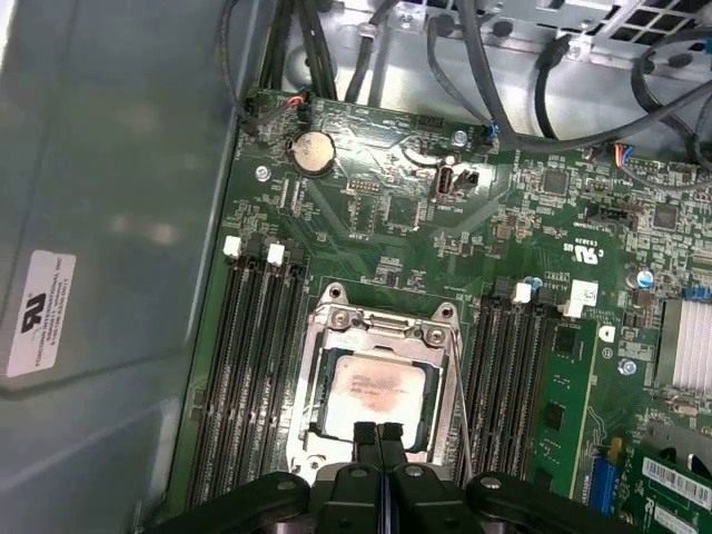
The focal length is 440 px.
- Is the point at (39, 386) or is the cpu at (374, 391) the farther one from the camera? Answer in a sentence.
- Of the point at (39, 386) and the cpu at (374, 391), the one with the larger depth is the cpu at (374, 391).
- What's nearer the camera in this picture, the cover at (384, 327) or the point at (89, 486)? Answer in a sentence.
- Checking the cover at (384, 327) against the point at (89, 486), the one with less depth is the point at (89, 486).
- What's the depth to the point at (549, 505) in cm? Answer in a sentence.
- The camera sees the point at (549, 505) at a depth of 9.7 centimetres.
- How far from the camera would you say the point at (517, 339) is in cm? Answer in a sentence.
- As far as I can tell, the point at (517, 339) is 21.4 centimetres from the camera.
